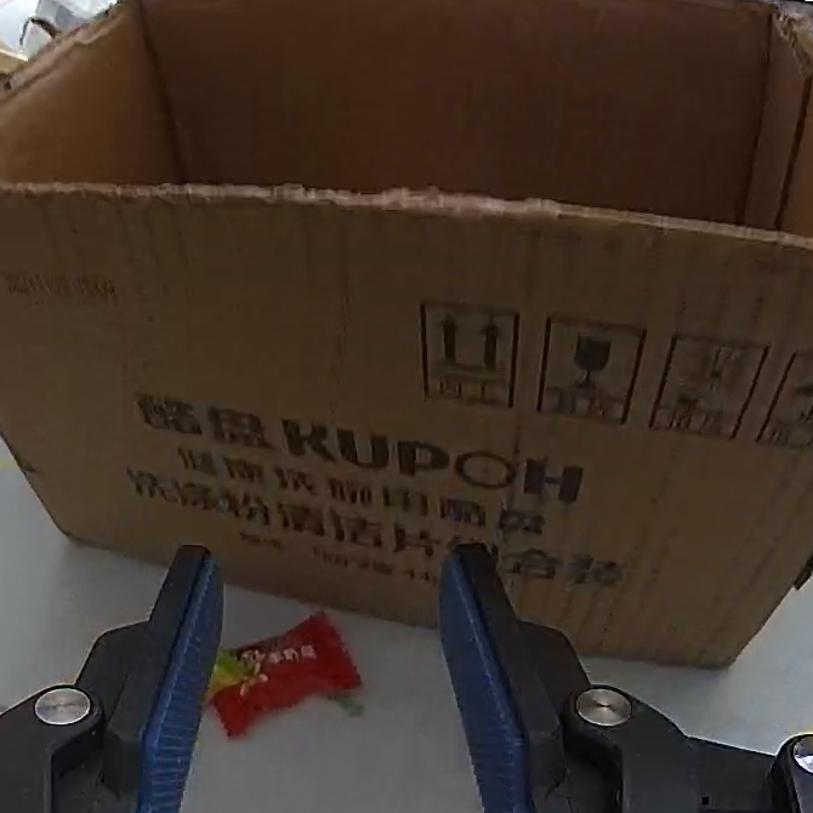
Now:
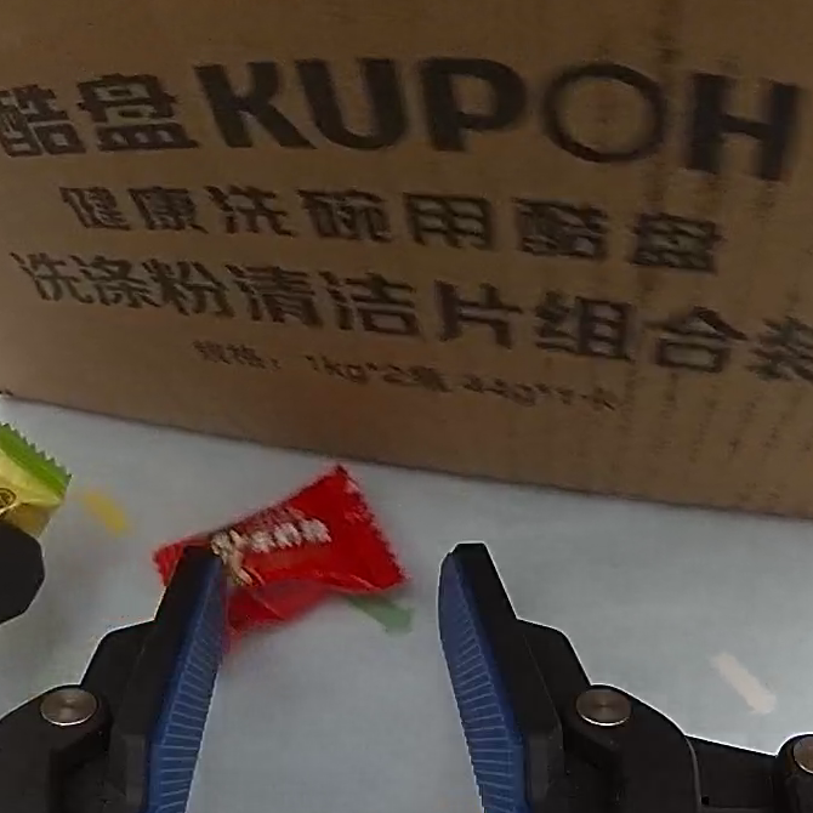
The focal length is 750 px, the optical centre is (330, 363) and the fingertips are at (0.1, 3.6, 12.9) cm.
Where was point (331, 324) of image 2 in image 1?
[331, 536]
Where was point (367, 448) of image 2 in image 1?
[341, 600]
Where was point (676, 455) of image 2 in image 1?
[530, 617]
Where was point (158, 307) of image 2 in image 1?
[222, 512]
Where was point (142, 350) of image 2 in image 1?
[203, 531]
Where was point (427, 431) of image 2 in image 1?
[381, 595]
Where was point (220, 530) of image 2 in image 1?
[245, 648]
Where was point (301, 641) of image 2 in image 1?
[292, 721]
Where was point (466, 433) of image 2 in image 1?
[404, 598]
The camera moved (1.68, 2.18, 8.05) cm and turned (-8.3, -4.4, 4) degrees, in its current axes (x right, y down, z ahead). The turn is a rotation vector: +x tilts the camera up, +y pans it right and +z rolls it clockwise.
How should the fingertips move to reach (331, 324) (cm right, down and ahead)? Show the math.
In image 1: (331, 536)
Lens distortion: small
Without the rotation = (331, 536) rotated by (8.3, 4.4, -4) degrees = (396, 422)
Parallax in y = 422 - 324 = 98 px
Pixels from centre = 422 - 363 = 59 px
Depth = (focal length × move down - pixels from centre × move ahead) / parallax = (750 × 2.18 - 59 × 8.05) / 98 = (1635 - 474.95) / 98 = 1160.05 / 98 = 11.8 cm
Right of the camera = (x - centre x) × depth / focal length = (331 - 330) × 11.8 / 750 = 0.0 cm
Down from the camera = (y - centre y) × depth / focal length = (324 - 363) × 11.8 / 750 = -0.6 cm
Offset = (right, down, depth) - fingertips = (0.0, -0.6, 11.8) - (0.1, 3.6, 12.9) = (-0.1, -4.2, -1.1) cm
Between the fingers? no
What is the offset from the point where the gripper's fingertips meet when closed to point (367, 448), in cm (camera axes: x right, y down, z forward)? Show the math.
In image 1: (341, 600)
Lens distortion: small
Without the rotation = (341, 600) rotated by (8.3, 4.4, -4) degrees = (410, 483)
Parallax in x = 410 - 367 = 43 px
Pixels from centre = 410 - 330 = 80 px
Depth = (focal length × move right - pixels from centre × move ahead) / parallax = (750 × 1.68 - 80 × 8.05) / 43 = (1260 - 644) / 43 = 616 / 43 = 14.3 cm
Right of the camera = (x - centre x) × depth / focal length = (367 - 330) × 14.3 / 750 = 0.7 cm
Down from the camera = (y - centre y) × depth / focal length = (448 - 363) × 14.3 / 750 = 1.6 cm
Offset = (right, down, depth) - fingertips = (0.7, 1.6, 14.3) - (0.1, 3.6, 12.9) = (0.6, -2.0, 1.4) cm
Between the fingers? no
